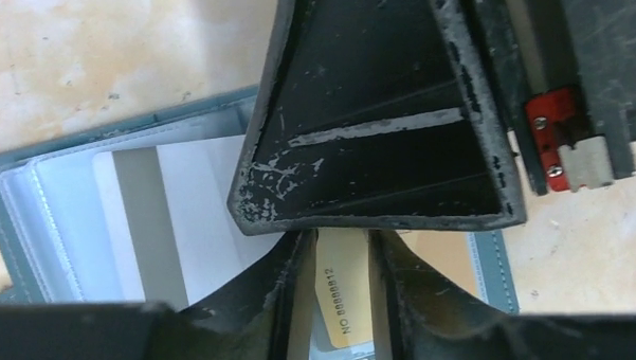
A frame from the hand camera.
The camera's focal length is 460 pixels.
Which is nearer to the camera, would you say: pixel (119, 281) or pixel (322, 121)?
pixel (322, 121)
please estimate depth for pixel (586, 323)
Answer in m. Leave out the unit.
0.032
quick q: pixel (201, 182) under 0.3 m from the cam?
yes
